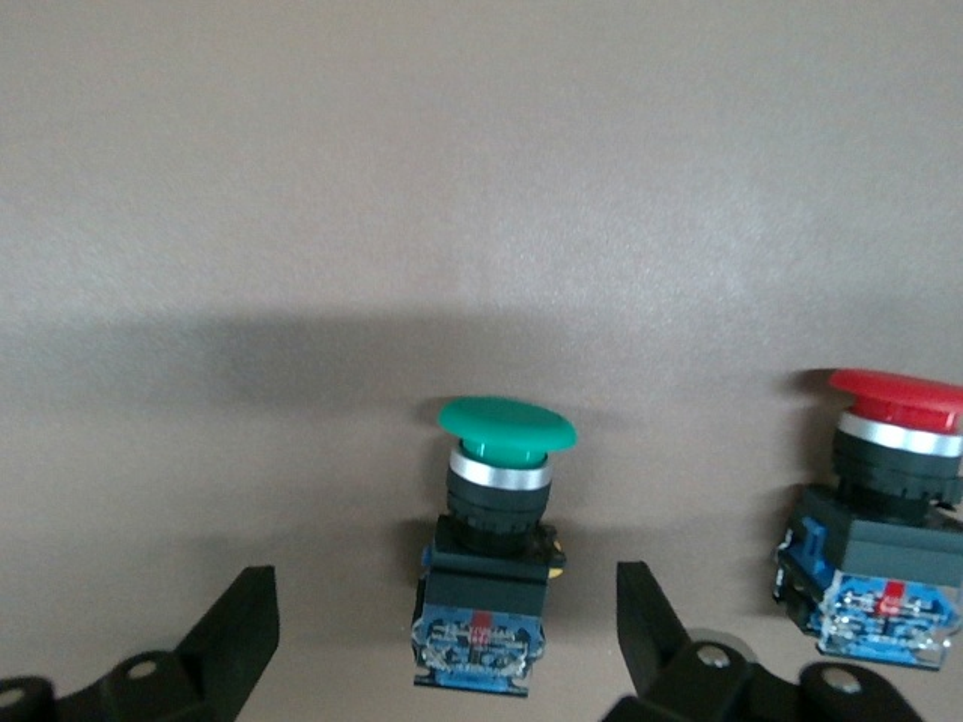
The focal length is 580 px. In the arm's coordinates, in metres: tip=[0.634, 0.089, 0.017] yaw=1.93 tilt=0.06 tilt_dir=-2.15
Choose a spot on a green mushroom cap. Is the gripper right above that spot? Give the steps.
Green mushroom cap: pixel (506, 452)
Spot straight below the gripper: (446, 575)
Gap right in the image ≈ 0.017 m
Gap up in the image ≈ 0.036 m
Image right, in the arm's axes = (cos(yaw), sin(yaw)) = (cos(1.93), sin(1.93)) = (-0.352, 0.936)
Image up, in the arm's axes = (-sin(yaw), cos(yaw)) = (-0.936, -0.352)
Move = gap right × image right + gap up × image up = 0.017 × (-0.352, 0.936) + 0.036 × (-0.936, -0.352) = (-0.040, 0.003) m
Goal = tip + move = (0.634, 0.089) + (-0.040, 0.003) = (0.594, 0.092) m
Distance to move = √((-0.040)² + 0.003²) = 0.040 m
Lined up (within 0.02 m)? 0.040 ≥ 0.02, so no
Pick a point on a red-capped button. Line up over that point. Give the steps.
Red-capped button: pixel (899, 405)
Spot straight below the gripper: (446, 575)
Gap right in the image ≈ 0.120 m
Gap up in the image ≈ 0.048 m
Image right, in the arm's axes = (cos(yaw), sin(yaw)) = (cos(1.93), sin(1.93)) = (-0.352, 0.936)
Image up, in the arm's axes = (-sin(yaw), cos(yaw)) = (-0.936, -0.352)
Move = gap right × image right + gap up × image up = 0.120 × (-0.352, 0.936) + 0.048 × (-0.936, -0.352) = (-0.087, 0.095) m
Goal = tip + move = (0.634, 0.089) + (-0.087, 0.095) = (0.547, 0.184) m
Distance to move = √((-0.087)² + 0.095²) = 0.129 m
Already lined up (within 0.02 m)? 0.129 ≥ 0.02, so no
